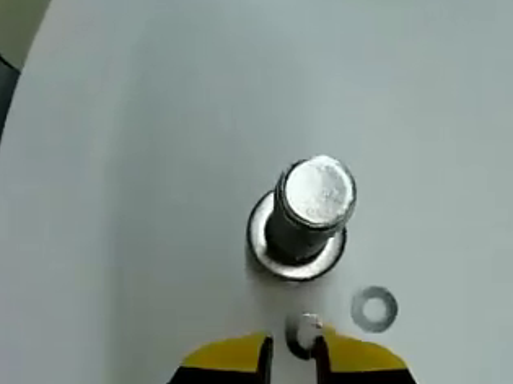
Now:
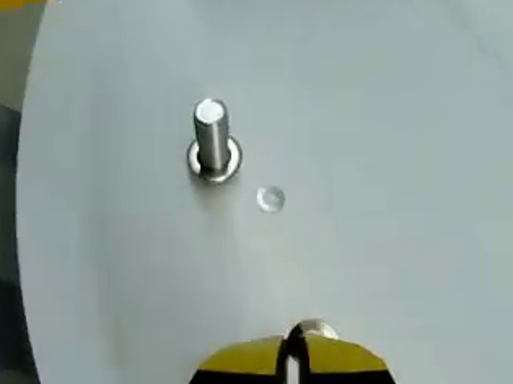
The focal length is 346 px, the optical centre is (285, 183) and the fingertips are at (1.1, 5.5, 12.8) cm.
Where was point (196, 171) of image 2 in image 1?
[258, 248]
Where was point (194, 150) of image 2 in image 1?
[262, 218]
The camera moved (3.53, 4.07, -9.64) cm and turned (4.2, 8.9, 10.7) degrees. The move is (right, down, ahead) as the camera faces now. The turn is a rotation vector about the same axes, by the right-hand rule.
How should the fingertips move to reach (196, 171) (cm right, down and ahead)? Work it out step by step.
Same point in image 1: (258, 248)
Lens distortion: small
With the camera's turn undone = (258, 248) rotated by (-4.2, -8.9, -10.7) degrees = (218, 286)
Shift in y = 286 - 171 = 115 px
Pixels from centre = 286 - 183 = 103 px
Depth = (focal length * move down - pixels from centre * move ahead) / shift = (346 * 4.07 - 103 * (-9.64)) / 115 = (1408.22 - (-992.92)) / 115 = 2401.14 / 115 = 20.9 cm
Right of the camera = (x - centre x) * depth / focal length = (196 - 285) * 20.9 / 346 = -5.4 cm
Down from the camera = (y - centre y) * depth / focal length = (171 - 183) * 20.9 / 346 = -0.7 cm
From the fingertips = (right, down, depth) - fingertips = (-5.4, -0.7, 20.9) - (1.1, 5.5, 12.8) = (-6.5, -6.2, 8.1) cm
Between the fingers? no
